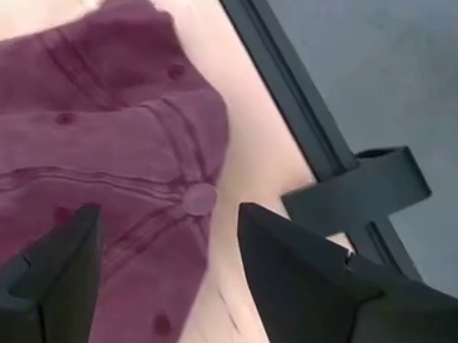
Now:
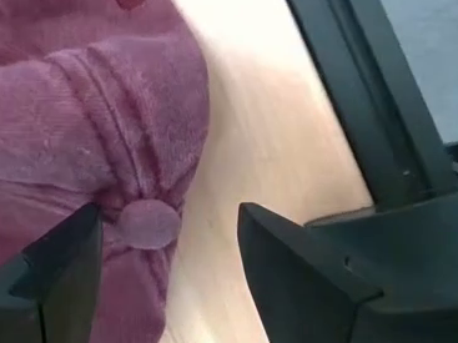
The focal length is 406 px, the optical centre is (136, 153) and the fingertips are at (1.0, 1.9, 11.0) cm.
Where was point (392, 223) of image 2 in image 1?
[326, 189]
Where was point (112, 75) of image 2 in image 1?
[178, 112]
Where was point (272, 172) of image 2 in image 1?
[259, 166]
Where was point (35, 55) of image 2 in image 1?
[124, 110]
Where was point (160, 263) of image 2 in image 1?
[205, 224]
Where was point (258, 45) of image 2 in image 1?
[245, 93]
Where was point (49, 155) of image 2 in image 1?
[147, 162]
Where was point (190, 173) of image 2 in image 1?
[221, 166]
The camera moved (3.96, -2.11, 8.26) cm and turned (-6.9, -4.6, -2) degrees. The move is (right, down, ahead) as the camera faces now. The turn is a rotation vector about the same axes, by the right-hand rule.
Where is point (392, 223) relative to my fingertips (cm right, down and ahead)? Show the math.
Same point in image 1: (326, 189)
Lens distortion: small
With the camera's turn undone = (326, 189) rotated by (6.9, 4.6, 2) degrees = (366, 148)
Parallax in y = 148 - 223 = -75 px
Pixels from centre = 148 - 153 = -5 px
Depth = (focal length × move down - pixels from centre × move ahead) / parallax = (406 × (-2.11) - (-5) × 8.26) / (-75) = (-856.66 - (-41.3)) / (-75) = -815.36 / (-75) = 10.9 cm
Right of the camera = (x - centre x) × depth / focal length = (392 - 136) × 10.9 / 406 = 6.9 cm
Down from the camera = (y - centre y) × depth / focal length = (223 - 153) × 10.9 / 406 = 1.9 cm
From the fingertips = (right, down, depth) - fingertips = (6.9, 1.9, 10.9) - (1.0, 1.9, 11.0) = (5.9, 0.0, -0.1) cm
Between the fingers? no
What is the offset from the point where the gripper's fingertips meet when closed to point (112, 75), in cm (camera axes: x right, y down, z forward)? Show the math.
Same point in image 1: (178, 112)
Lens distortion: small
With the camera's turn undone = (178, 112) rotated by (6.9, 4.6, 2) degrees = (215, 63)
Parallax in x = 215 - 112 = 103 px
Pixels from centre = 215 - 136 = 79 px
Depth = (focal length × move right - pixels from centre × move ahead) / parallax = (406 × 3.96 - 79 × 8.26) / 103 = (1607.76 - 652.54) / 103 = 955.22 / 103 = 9.3 cm
Right of the camera = (x - centre x) × depth / focal length = (112 - 136) × 9.3 / 406 = -0.5 cm
Down from the camera = (y - centre y) × depth / focal length = (75 - 153) × 9.3 / 406 = -1.8 cm
From the fingertips = (right, down, depth) - fingertips = (-0.5, -1.8, 9.3) - (1.0, 1.9, 11.0) = (-1.5, -3.7, -1.7) cm
Between the fingers? no
